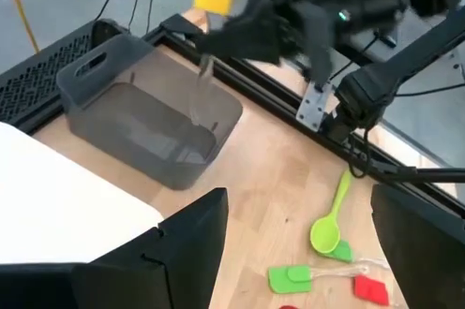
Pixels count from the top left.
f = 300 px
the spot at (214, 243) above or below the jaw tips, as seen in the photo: below
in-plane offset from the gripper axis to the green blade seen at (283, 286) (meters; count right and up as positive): 0.01, -0.25
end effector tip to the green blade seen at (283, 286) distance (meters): 0.32
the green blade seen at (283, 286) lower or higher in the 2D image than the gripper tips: lower
